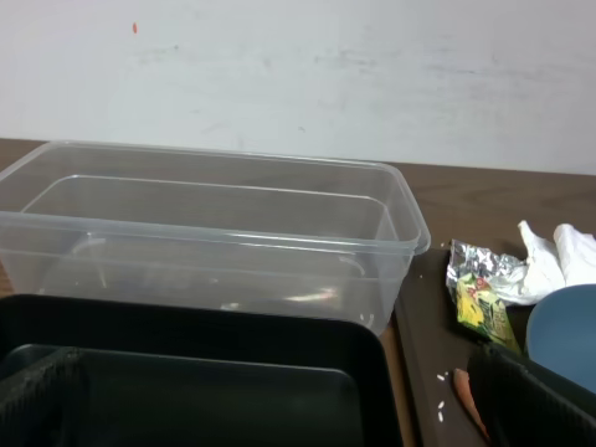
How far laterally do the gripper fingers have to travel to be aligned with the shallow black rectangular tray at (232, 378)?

33 millimetres left

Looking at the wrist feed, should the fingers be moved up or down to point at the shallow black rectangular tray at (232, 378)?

down

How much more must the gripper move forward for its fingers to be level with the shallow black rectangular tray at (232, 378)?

132 millimetres

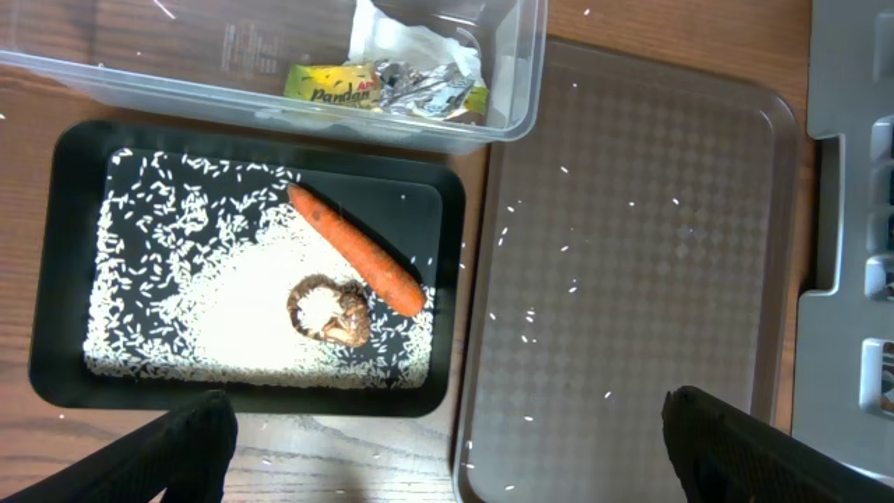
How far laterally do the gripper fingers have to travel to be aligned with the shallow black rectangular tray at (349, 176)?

79 millimetres left

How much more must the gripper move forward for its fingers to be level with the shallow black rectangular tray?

278 millimetres

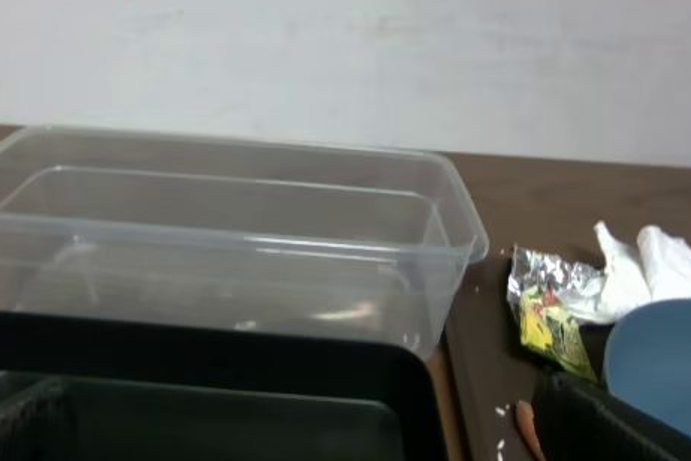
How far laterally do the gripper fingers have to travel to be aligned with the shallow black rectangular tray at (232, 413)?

42 millimetres left

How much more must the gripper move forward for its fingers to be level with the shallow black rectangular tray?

131 millimetres

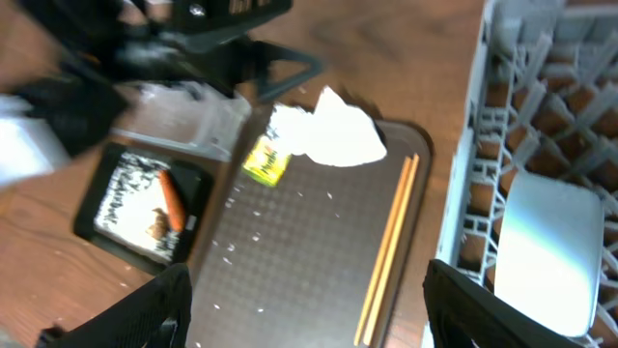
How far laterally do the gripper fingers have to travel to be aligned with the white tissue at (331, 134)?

33 millimetres right

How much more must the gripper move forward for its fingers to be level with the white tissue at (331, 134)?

349 millimetres

